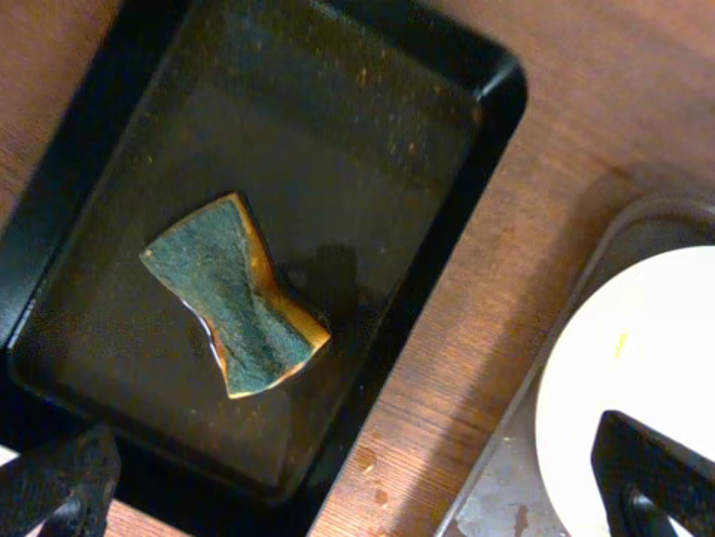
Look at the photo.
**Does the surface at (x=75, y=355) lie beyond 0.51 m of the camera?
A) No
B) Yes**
A

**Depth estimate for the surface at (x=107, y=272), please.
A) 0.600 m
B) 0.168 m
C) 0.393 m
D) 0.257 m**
D

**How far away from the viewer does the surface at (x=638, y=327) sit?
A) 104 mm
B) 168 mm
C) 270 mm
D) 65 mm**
C

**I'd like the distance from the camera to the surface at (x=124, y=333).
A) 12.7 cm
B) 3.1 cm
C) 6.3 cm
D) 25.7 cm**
D

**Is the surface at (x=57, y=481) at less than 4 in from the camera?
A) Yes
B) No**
A

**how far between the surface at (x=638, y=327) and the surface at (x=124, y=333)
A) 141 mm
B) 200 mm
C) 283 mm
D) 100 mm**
C

